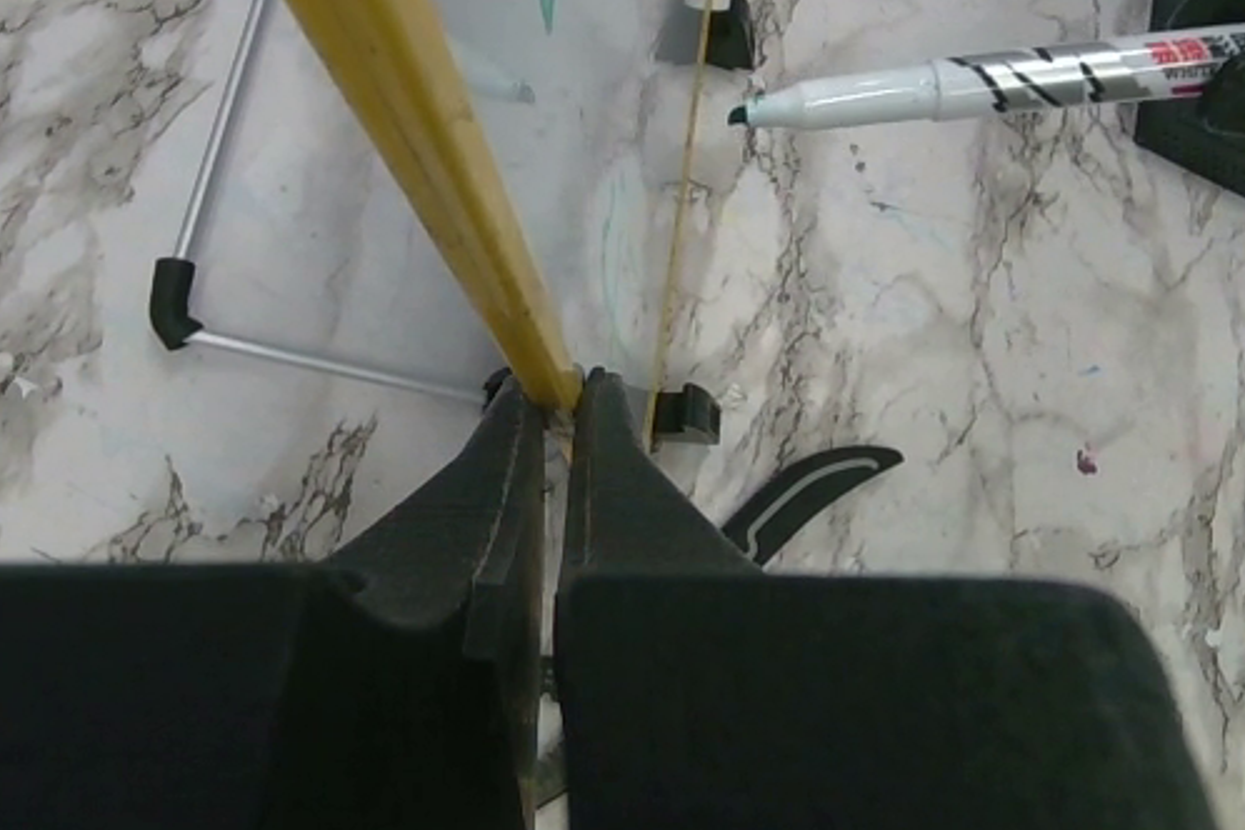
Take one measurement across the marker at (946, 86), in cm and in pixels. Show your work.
Actual span: about 7.5 cm
Edges: (735, 108), (1227, 59)
Span in the image = sqrt((1227 - 735)^2 + (108 - 59)^2) = 494 px
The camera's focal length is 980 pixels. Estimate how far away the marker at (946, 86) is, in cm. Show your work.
Distance from the camera = focal length * actual span / span in the image = 980 * 7.5 / 494 = 14.9 cm
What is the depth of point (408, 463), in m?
0.29
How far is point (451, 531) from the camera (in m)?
0.09
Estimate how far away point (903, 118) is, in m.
0.15
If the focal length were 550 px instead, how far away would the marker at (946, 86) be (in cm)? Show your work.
Distance from the camera = focal length * actual span / span in the image = 550 * 7.5 / 494 = 8.4 cm
